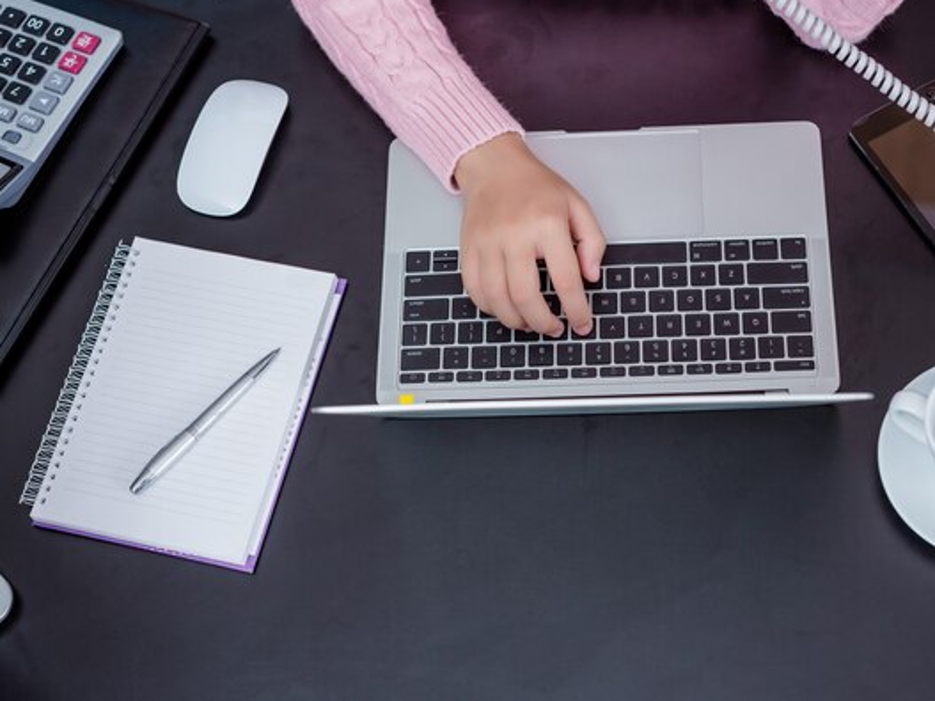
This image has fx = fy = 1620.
camera depth of the laptop near 652,299:
1.074 metres
lens-to-spiral notebook near 167,387 distance:
1.096 metres
camera-to-laptop keyboard near 628,318 distance:
1.070 metres
the point at 811,332 depth:
1.056 metres
line length the spiral notebook near 167,387 to the laptop near 652,299:
0.333 metres
